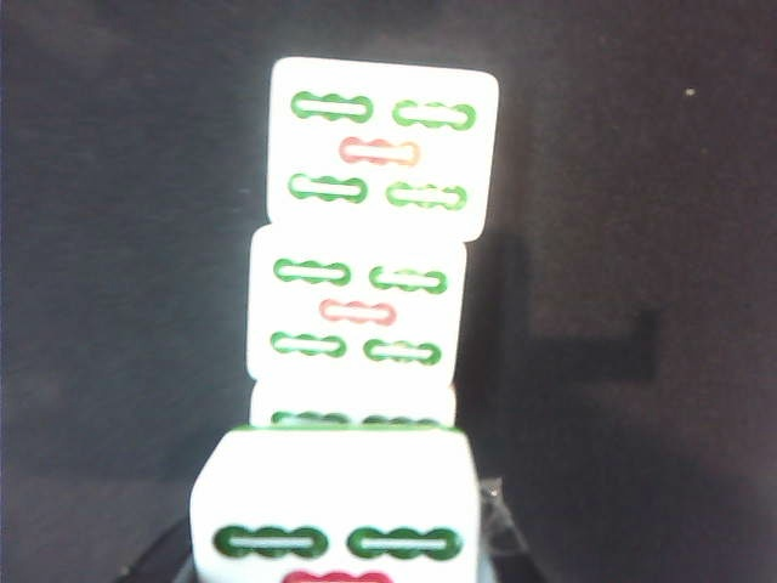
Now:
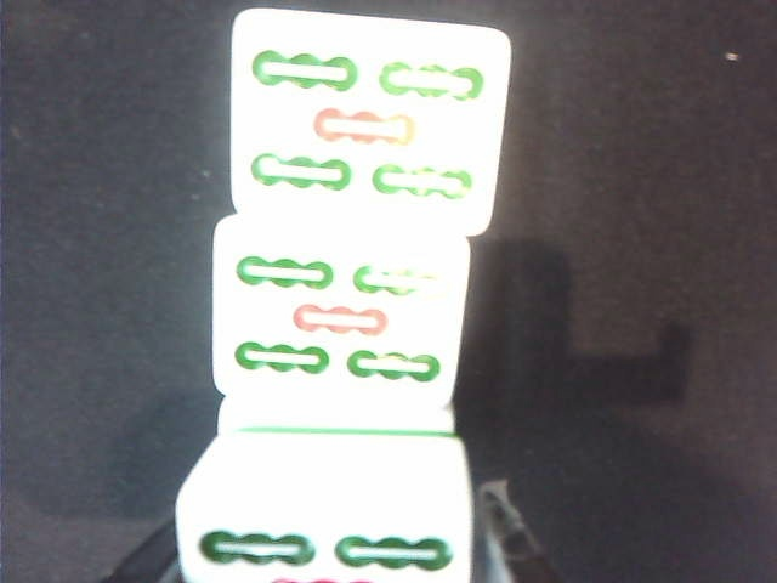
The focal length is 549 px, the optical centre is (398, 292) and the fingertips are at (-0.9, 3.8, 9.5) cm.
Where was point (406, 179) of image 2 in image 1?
[413, 194]
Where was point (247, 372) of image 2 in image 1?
[279, 356]
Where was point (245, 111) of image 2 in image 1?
[283, 139]
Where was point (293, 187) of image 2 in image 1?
[320, 201]
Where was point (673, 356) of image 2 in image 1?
[642, 344]
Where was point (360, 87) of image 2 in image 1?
[376, 120]
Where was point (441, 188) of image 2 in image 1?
[442, 202]
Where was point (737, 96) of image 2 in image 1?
[697, 124]
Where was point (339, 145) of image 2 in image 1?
[358, 166]
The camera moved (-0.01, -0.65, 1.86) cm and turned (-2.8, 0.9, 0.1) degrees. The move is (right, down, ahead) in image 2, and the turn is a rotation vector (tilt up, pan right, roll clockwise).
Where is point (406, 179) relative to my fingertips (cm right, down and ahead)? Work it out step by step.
Match in image 1: (413, 194)
Lens distortion: small
Corrected for the turn = (413, 194) rotated by (2.8, -0.9, -0.1) degrees = (404, 166)
Shift in y = 166 - 179 = -13 px
Pixels from centre = 166 - 292 = -126 px
Depth = (focal length * move down - pixels from centre * move ahead) / shift = (549 * (-0.65) - (-126) * 1.86) / (-13) = (-356.85 - (-234.36)) / (-13) = -122.49 / (-13) = 9.4 cm
Right of the camera = (x - centre x) * depth / focal length = (406 - 398) * 9.4 / 549 = 0.1 cm
Down from the camera = (y - centre y) * depth / focal length = (179 - 292) * 9.4 / 549 = -1.9 cm
From the fingertips = (right, down, depth) - fingertips = (0.1, -1.9, 9.4) - (-0.9, 3.8, 9.5) = (1.0, -5.7, -0.1) cm
Between the fingers? no
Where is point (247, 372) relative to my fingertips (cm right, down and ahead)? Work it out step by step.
Match in image 1: (279, 356)
Lens distortion: small
Corrected for the turn = (279, 356) rotated by (2.8, -0.9, -0.1) degrees = (271, 329)
Shift in y = 329 - 372 = -43 px
Pixels from centre = 329 - 292 = 37 px
Depth = (focal length * move down - pixels from centre * move ahead) / shift = (549 * (-0.65) - 37 * 1.86) / (-43) = (-356.85 - 68.82) / (-43) = -425.67 / (-43) = 9.9 cm
Right of the camera = (x - centre x) * depth / focal length = (247 - 398) * 9.9 / 549 = -2.7 cm
Down from the camera = (y - centre y) * depth / focal length = (372 - 292) * 9.9 / 549 = 1.4 cm
From the fingertips = (right, down, depth) - fingertips = (-2.7, 1.4, 9.9) - (-0.9, 3.8, 9.5) = (-1.8, -2.4, 0.4) cm
Between the fingers? no
